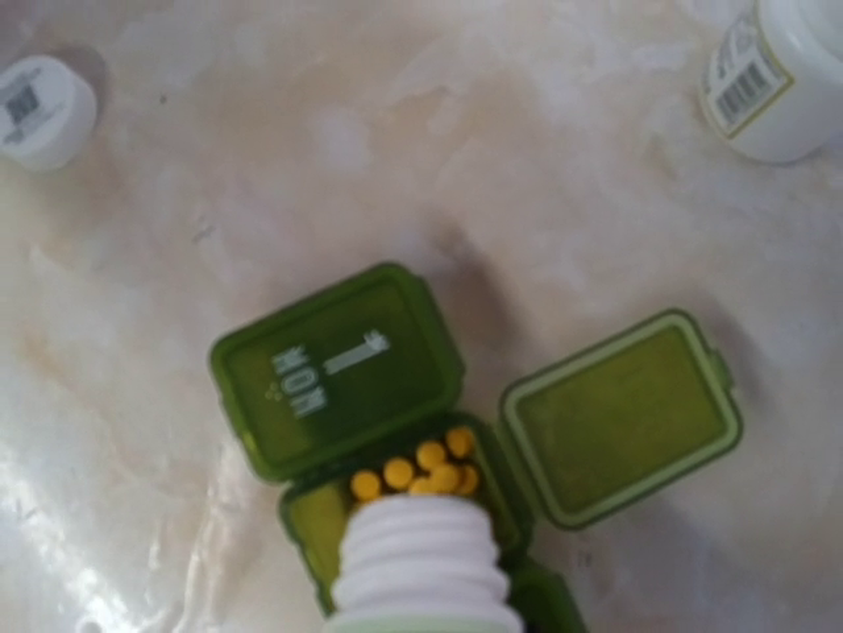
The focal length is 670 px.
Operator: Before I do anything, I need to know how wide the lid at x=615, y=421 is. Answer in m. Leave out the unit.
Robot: 0.028
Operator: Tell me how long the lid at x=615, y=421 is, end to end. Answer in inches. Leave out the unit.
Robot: 1.6
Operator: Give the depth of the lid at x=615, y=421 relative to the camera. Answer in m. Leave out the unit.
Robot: 0.117
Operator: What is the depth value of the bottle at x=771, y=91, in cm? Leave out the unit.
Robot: 12.2
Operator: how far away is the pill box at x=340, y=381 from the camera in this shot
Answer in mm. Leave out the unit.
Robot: 115
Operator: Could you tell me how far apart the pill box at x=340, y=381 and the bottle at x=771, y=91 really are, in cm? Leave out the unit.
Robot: 10.2
